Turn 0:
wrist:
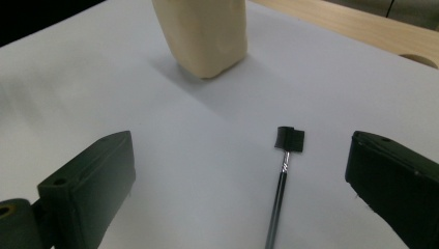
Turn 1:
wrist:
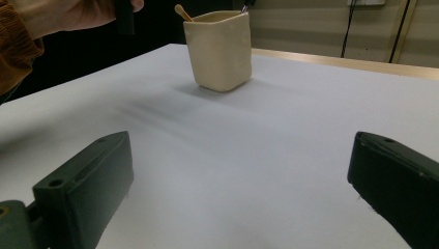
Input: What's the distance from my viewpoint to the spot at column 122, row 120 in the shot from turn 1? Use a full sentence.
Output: The photo places the spot at column 122, row 120 in the shot from turn 1 at a depth of 33.9 centimetres.
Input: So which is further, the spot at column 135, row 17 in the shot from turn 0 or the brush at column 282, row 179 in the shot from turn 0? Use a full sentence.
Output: Of the spot at column 135, row 17 in the shot from turn 0 and the brush at column 282, row 179 in the shot from turn 0, the more distant from the viewpoint is the spot at column 135, row 17 in the shot from turn 0.
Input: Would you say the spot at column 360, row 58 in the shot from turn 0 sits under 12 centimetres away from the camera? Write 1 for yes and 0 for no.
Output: 0
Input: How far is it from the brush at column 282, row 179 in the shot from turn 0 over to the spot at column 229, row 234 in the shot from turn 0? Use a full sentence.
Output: A string stretched from the brush at column 282, row 179 in the shot from turn 0 to the spot at column 229, row 234 in the shot from turn 0 would measure 6.1 centimetres.
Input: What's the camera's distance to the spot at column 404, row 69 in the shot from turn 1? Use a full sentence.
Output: The estimated depth of the spot at column 404, row 69 in the shot from turn 1 from the camera is 39.2 centimetres.
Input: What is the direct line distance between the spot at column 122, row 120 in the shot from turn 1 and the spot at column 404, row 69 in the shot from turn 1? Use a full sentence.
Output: Going straight from the spot at column 122, row 120 in the shot from turn 1 to the spot at column 404, row 69 in the shot from turn 1 covers 48.3 centimetres.
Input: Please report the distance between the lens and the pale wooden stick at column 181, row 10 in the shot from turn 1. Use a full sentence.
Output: The camera sees the pale wooden stick at column 181, row 10 in the shot from turn 1 at a depth of 33.7 centimetres.
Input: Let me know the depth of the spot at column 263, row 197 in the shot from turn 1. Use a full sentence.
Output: Looking through the camera, the spot at column 263, row 197 in the shot from turn 1 is about 19.4 centimetres away.
